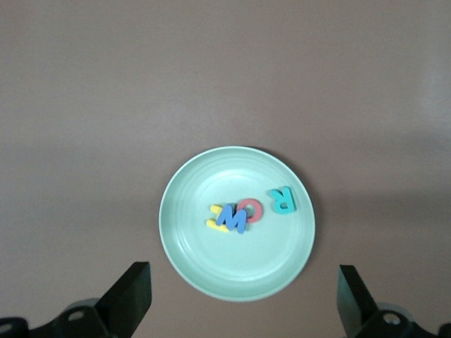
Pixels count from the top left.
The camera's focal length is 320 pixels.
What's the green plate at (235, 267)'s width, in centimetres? approximately 19.9 centimetres
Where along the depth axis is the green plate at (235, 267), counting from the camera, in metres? approximately 0.424 metres
